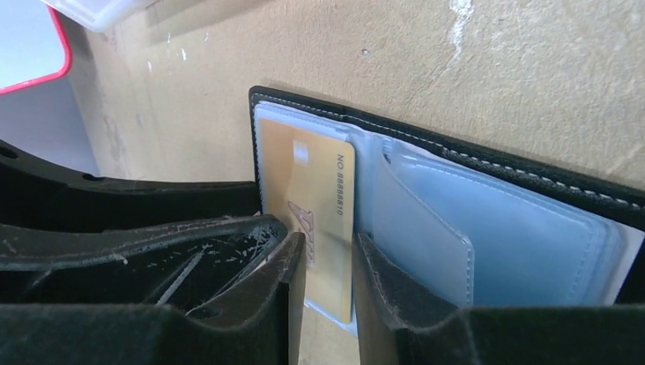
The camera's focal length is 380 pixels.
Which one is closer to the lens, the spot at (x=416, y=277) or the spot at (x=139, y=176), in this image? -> the spot at (x=416, y=277)
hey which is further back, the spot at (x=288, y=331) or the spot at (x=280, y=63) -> the spot at (x=280, y=63)
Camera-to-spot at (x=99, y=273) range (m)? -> 0.136 metres
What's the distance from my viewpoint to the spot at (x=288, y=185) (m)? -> 0.168 metres
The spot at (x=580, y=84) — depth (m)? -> 0.080 metres
